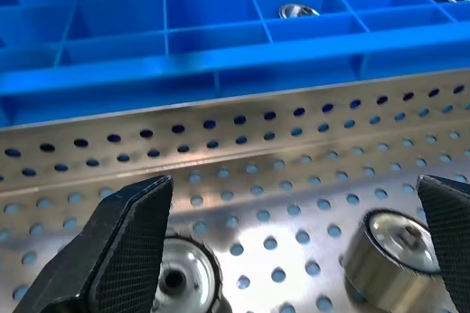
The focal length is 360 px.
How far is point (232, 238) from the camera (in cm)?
16.2
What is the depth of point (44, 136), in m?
0.16
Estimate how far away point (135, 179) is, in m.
0.18
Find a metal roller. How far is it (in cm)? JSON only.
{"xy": [390, 263], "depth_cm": 12.2}
